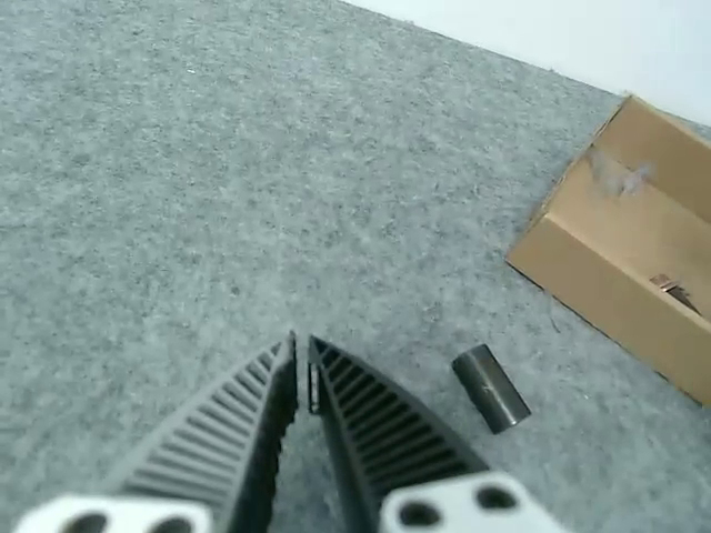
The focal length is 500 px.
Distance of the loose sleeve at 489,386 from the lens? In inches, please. 7.7
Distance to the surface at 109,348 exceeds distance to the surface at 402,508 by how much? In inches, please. 4.1
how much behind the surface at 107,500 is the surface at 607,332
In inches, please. 6.7
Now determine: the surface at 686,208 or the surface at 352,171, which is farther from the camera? surface at 686,208
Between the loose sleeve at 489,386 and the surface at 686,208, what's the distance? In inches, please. 8.6
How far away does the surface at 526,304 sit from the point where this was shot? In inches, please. 9.4
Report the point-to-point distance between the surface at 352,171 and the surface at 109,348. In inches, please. 5.2
